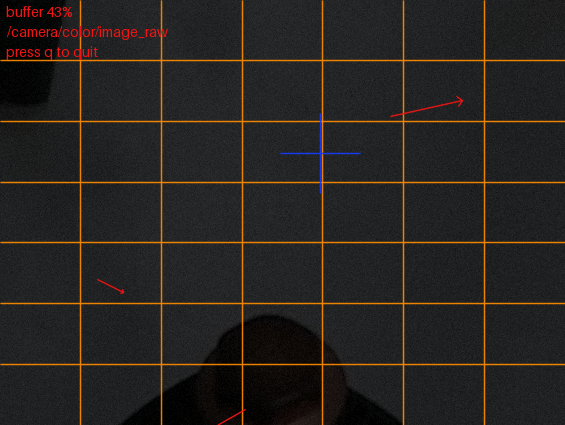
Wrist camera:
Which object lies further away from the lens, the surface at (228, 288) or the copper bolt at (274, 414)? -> surface at (228, 288)
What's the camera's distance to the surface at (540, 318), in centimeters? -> 19.8
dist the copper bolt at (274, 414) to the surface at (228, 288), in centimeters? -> 9.5
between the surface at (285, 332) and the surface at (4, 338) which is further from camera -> surface at (4, 338)
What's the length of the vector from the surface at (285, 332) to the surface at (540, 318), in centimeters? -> 11.2
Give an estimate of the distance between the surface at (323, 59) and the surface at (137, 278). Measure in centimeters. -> 7.4
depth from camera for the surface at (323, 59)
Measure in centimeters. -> 17.5
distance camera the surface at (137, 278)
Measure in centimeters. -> 19.8
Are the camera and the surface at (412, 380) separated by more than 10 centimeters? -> yep
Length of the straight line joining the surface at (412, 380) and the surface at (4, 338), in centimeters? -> 11.3
